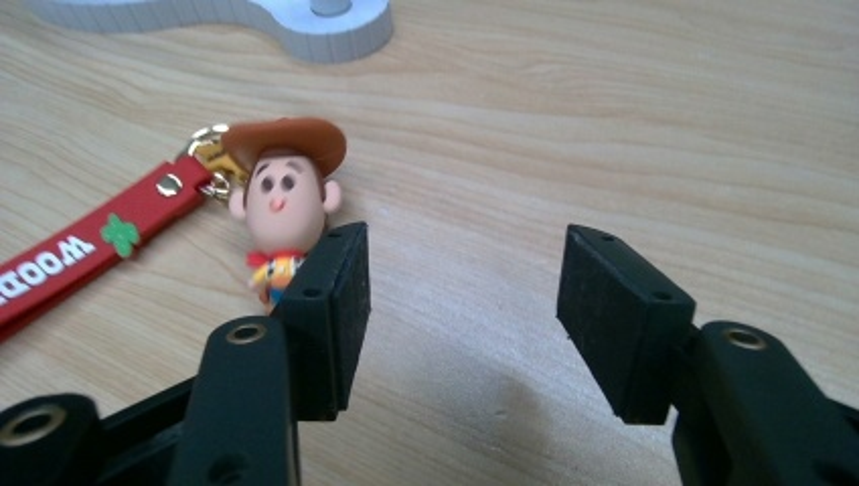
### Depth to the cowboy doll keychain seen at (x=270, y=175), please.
13.7 centimeters

